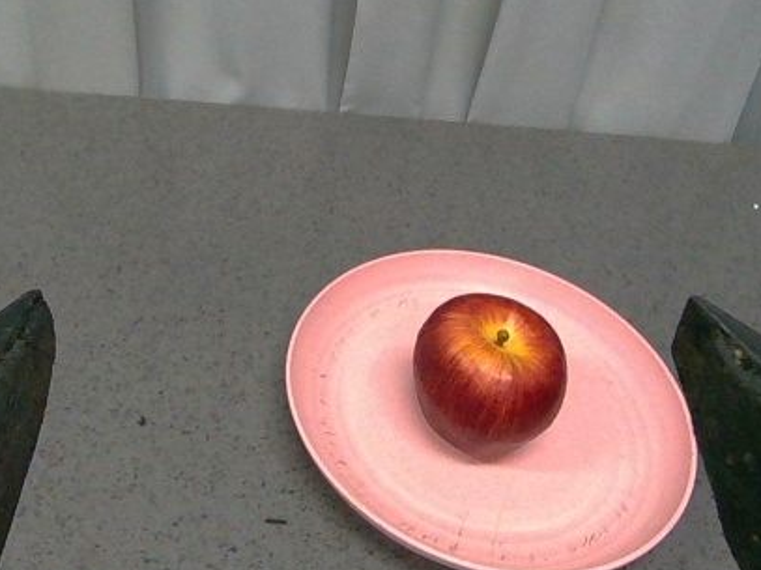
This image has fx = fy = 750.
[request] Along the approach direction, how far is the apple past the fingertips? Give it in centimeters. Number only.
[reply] 19.7
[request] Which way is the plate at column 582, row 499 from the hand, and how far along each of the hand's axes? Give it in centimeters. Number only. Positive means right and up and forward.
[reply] [14.3, -26.8, 17.2]
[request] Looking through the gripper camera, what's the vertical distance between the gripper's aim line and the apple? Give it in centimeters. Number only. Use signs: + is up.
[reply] -19.6
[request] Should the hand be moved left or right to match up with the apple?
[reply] right
